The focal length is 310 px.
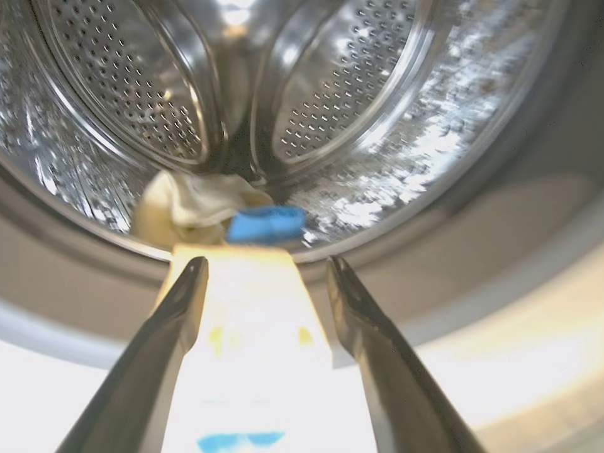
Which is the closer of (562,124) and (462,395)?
(562,124)

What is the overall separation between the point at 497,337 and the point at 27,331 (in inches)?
9.24

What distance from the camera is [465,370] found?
7.30 inches

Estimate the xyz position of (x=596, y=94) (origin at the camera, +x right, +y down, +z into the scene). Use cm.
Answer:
(10.1, -4.6, 10.8)

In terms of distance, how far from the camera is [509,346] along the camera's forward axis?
17.4cm

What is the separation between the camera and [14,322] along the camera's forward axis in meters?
0.125

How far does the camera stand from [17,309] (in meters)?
0.126

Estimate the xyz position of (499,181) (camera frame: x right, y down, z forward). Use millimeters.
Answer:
(88, -20, 145)

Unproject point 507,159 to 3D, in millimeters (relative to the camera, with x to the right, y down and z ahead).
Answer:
(91, -30, 144)

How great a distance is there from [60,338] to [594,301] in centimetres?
26.1

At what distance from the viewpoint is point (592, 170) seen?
0.111 m

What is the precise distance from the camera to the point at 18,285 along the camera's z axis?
134mm

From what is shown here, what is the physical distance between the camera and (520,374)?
0.600ft

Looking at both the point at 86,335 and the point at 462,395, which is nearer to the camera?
the point at 86,335

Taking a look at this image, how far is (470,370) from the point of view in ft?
0.609

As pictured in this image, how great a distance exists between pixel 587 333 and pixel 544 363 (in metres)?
0.027

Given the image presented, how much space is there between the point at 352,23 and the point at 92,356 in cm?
39.9

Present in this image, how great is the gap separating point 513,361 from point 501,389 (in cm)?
2.1

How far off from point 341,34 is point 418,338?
342 millimetres

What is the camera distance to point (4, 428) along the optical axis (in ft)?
0.526

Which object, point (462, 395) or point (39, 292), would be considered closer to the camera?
point (39, 292)
